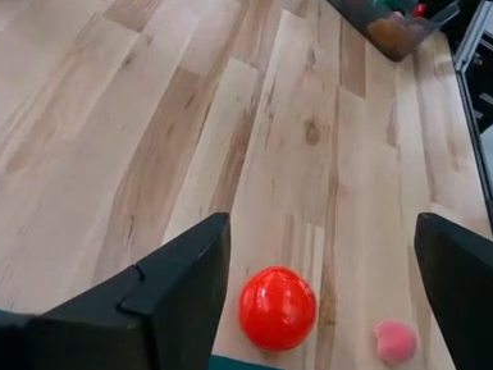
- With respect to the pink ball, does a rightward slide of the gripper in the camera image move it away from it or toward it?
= toward it
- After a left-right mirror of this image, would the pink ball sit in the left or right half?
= left
